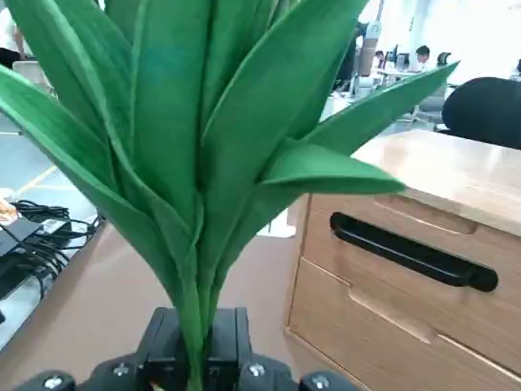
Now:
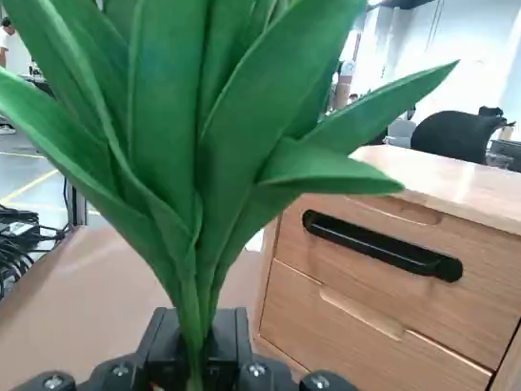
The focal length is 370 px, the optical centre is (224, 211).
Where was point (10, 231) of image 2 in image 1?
[43, 229]
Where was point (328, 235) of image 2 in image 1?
[355, 240]
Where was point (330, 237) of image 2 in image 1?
[358, 243]
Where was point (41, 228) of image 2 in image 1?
[72, 223]
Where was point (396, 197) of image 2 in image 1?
[426, 204]
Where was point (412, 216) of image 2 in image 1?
[445, 223]
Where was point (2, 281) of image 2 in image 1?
[41, 280]
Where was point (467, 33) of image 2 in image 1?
out of view
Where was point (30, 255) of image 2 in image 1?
[64, 252]
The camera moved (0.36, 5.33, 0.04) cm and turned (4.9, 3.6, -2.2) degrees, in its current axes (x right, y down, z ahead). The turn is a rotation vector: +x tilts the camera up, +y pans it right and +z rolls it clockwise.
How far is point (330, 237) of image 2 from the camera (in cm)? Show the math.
Same point in image 1: (358, 243)
Lens distortion: small
With the camera's turn undone = (358, 243) rotated by (-4.9, -3.6, 2.2) degrees = (332, 279)
Shift in y = 279 − 237 = 42 px
Pixels from centre = 279 − 211 = 68 px
Depth = (focal length × move down − pixels from centre × move ahead) ÷ shift = (370 × 5.33 − 68 × 0.04) ÷ 42 = (1972.1 − 2.72) ÷ 42 = 1969.38 ÷ 42 = 46.9 cm
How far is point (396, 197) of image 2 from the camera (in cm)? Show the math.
Same point in image 1: (426, 204)
Lens distortion: small
With the camera's turn undone = (426, 204) rotated by (-4.9, -3.6, 2.2) degrees = (397, 243)
Shift in y = 243 − 197 = 46 px
Pixels from centre = 243 − 211 = 32 px
Depth = (focal length × move down − pixels from centre × move ahead) ÷ shift = (370 × 5.33 − 32 × 0.04) ÷ 46 = (1972.1 − 1.28) ÷ 46 = 1970.82 ÷ 46 = 42.8 cm
